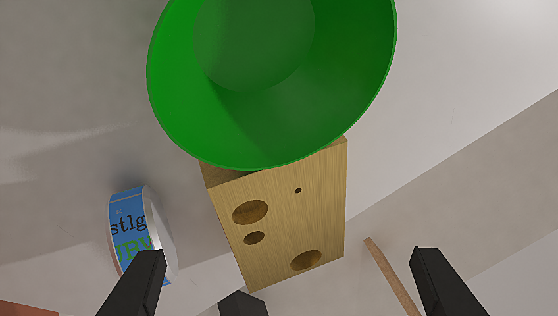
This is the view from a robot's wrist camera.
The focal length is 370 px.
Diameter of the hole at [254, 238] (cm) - 2.0 cm
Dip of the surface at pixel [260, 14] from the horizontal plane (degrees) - 0°
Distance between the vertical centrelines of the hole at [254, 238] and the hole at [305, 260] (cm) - 9.1 cm
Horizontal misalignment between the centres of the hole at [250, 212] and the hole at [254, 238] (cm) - 3.9 cm
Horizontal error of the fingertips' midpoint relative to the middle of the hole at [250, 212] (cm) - 13.9 cm
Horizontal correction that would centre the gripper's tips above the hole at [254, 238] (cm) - 17.8 cm
